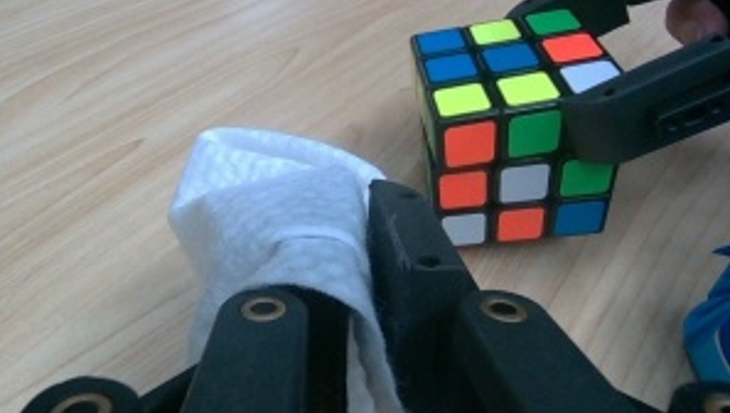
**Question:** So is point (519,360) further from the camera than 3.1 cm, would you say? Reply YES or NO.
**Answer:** YES

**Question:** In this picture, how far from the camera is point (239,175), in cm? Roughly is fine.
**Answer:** 11 cm

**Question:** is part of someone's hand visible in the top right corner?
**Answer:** yes, a bit of it

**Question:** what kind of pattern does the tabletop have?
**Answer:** light wood grain

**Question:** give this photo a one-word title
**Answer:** grippers

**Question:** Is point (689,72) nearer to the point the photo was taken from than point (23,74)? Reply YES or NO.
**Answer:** YES

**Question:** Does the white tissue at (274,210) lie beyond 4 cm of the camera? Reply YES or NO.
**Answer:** YES

